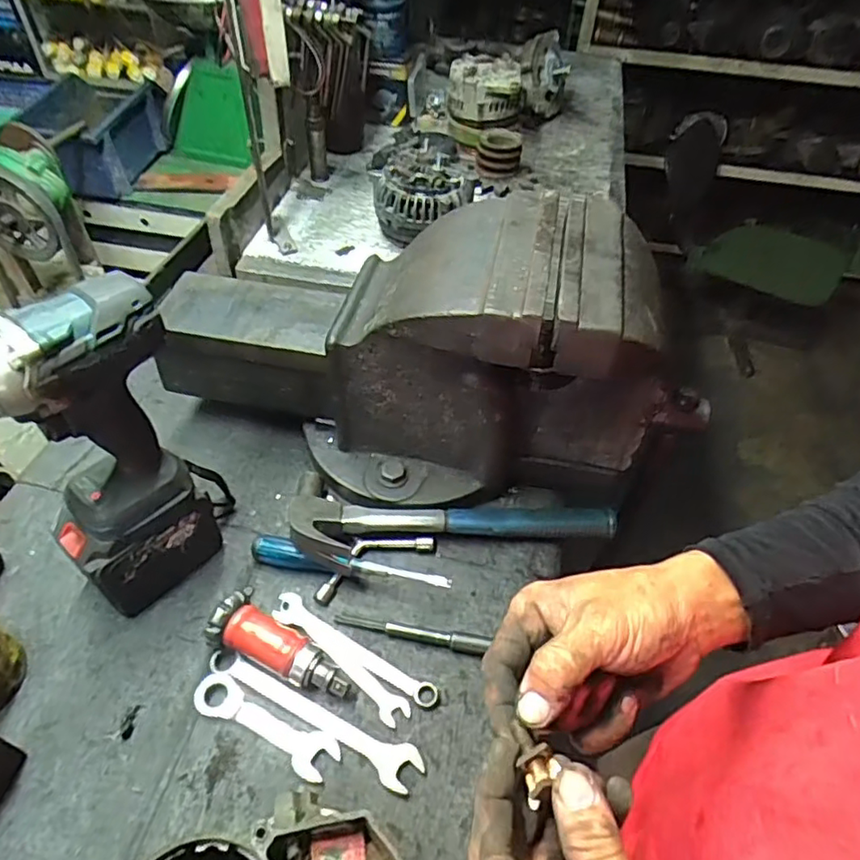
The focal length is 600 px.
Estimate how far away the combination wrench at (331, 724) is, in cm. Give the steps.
Opposite edges: (211, 656), (408, 790)
True size across the view ≈ 20.1 cm
Size in pixels = √((408 − 211)² + (790 − 656)²) = 238 px
Distance from the camera = focal length × true size / size in pixels = 600 × 20.1 / 238 = 50.7 cm
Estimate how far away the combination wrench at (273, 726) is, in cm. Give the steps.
Opposite edges: (203, 678), (339, 760)
True size across the view ≈ 13.2 cm
Size in pixels = √((339 − 203)² + (760 − 678)²) = 159 px
Distance from the camera = focal length × true size / size in pixels = 600 × 13.2 / 159 = 49.8 cm
